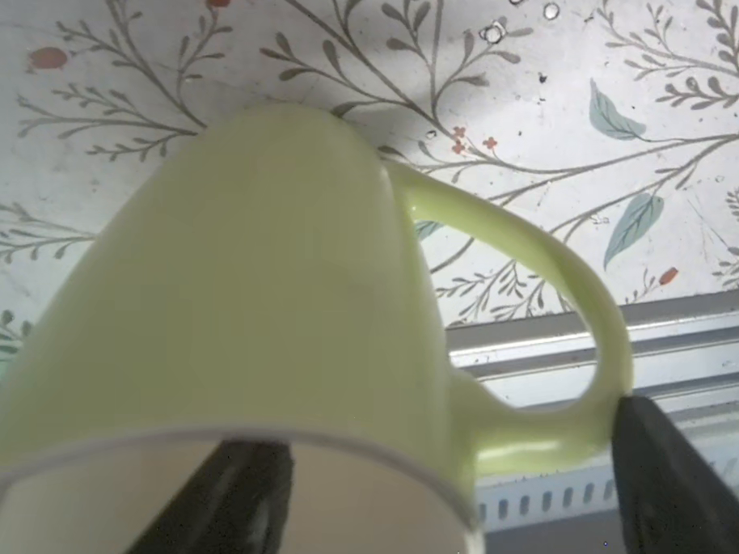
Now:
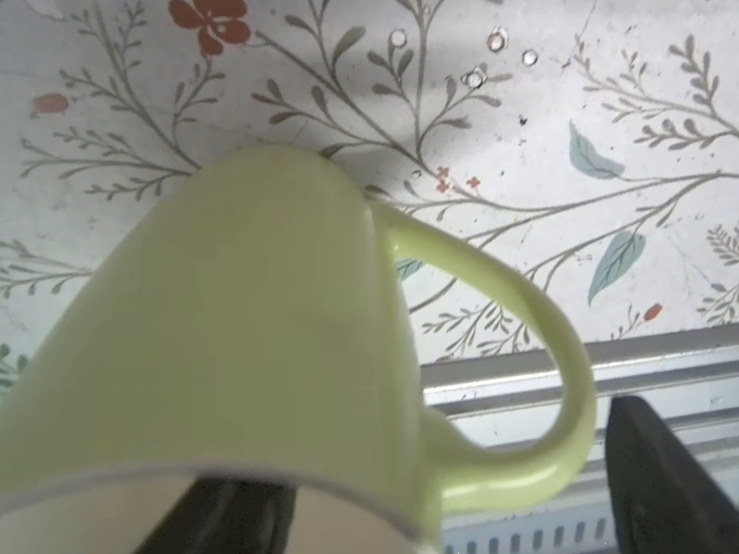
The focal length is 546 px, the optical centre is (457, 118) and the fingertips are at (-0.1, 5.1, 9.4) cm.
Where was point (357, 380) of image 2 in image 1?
[382, 342]
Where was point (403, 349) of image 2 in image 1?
[427, 312]
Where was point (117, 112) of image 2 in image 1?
[119, 68]
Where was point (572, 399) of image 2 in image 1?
[607, 359]
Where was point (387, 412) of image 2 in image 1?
[415, 374]
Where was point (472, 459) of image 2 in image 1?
[507, 420]
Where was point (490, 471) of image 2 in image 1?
[526, 432]
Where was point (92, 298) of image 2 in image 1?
[100, 260]
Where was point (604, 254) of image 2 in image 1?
[621, 217]
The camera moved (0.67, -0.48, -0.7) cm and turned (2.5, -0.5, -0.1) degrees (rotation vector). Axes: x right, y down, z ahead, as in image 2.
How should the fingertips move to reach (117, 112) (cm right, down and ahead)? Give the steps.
In image 1: (119, 68)
Lens distortion: small, but non-square pixels can throw off triangulation
Depth by eye ≈ 15.6 cm
Right of the camera = (x - centre x) * depth / focal length = (117 - 457) * 15.6 / 546 = -9.7 cm
Down from the camera = (y - centre y) * depth / focal length = (112 - 118) * 15.6 / 546 = -0.2 cm
Offset = (right, down, depth) - fingertips = (-9.7, -0.2, 15.6) - (-0.1, 5.1, 9.4) = (-9.6, -5.3, 6.2) cm
If I closed now, would that point be between the fingertips? no
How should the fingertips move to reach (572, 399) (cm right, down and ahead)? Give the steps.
In image 1: (607, 359)
Lens distortion: small
With the camera's turn undone = (607, 359) rotated by (-2.5, 0.5, 0.1) degrees = (615, 389)
Shift in x = 615 - 572 = 43 px
Pixels from centre = 615 - 457 = 158 px
Depth = (focal length * move right - pixels from centre * move ahead) / shift = (546 * 0.67 - 158 * (-0.7)) / 43 = (365.82 - (-110.6)) / 43 = 476.42 / 43 = 11.1 cm
Right of the camera ≈ 2.4 cm
Down from the camera ≈ 5.4 cm
Offset = (right, down, depth) - fingertips = (2.4, 5.4, 11.1) - (-0.1, 5.1, 9.4) = (2.5, 0.3, 1.7) cm
If I closed now, would that point be between the fingertips? maybe
